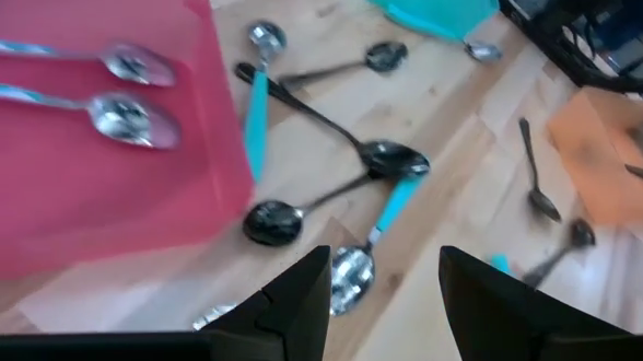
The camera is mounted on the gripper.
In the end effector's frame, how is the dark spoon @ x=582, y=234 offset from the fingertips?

In the end effector's own frame, reaching the dark spoon @ x=582, y=234 takes a move of 27.3 cm to the right, 13.4 cm down and 30.1 cm forward.

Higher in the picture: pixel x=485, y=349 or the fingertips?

In the picture, the fingertips appear higher than pixel x=485, y=349.

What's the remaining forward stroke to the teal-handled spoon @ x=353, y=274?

Along the tool axis, the teal-handled spoon @ x=353, y=274 sits beyond the tool tip by 14.4 cm.

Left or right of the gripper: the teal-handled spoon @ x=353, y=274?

The teal-handled spoon @ x=353, y=274 is positioned to the gripper's left.

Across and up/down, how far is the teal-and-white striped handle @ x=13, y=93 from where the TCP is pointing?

For the TCP to aim directly at the teal-and-white striped handle @ x=13, y=93, the required in-plane correction is 23.7 cm to the left and 4.2 cm up.

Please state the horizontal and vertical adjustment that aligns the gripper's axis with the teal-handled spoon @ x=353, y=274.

To line the gripper up with the teal-handled spoon @ x=353, y=274 in its own frame, it should move 1.1 cm to the left and 9.3 cm down.

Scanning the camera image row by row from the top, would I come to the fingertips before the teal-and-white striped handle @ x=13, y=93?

Nope.

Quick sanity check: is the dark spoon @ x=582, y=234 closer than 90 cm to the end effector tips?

Yep

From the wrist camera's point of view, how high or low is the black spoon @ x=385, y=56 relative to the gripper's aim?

Relative to where the jaws point in the wrist view, the black spoon @ x=385, y=56 is 7.2 cm up.

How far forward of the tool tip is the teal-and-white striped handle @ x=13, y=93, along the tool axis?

Looking down the gripper's axis, the fingertips are behind the teal-and-white striped handle @ x=13, y=93 by 14.6 cm.

